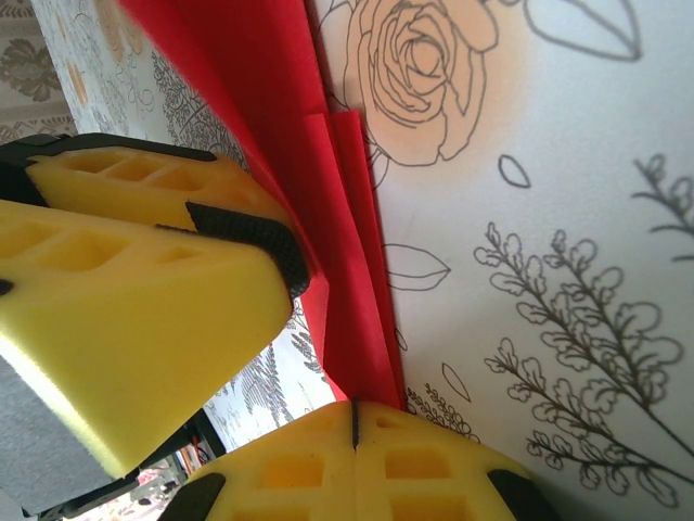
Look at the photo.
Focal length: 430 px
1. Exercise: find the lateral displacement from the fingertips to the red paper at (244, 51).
left: 2.0 centimeters
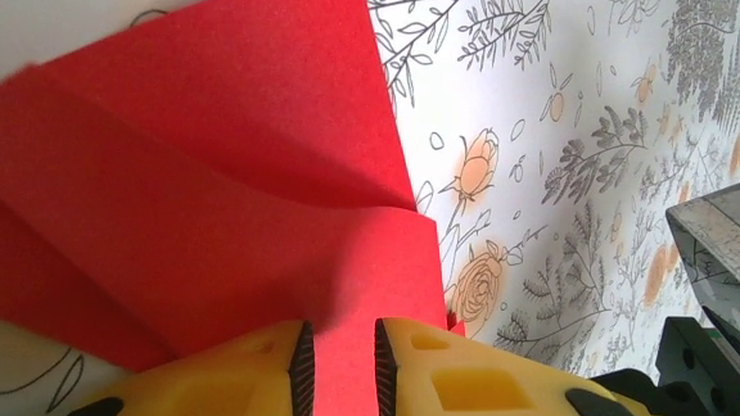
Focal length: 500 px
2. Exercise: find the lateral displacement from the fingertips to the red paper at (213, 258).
left: 2.0 centimeters
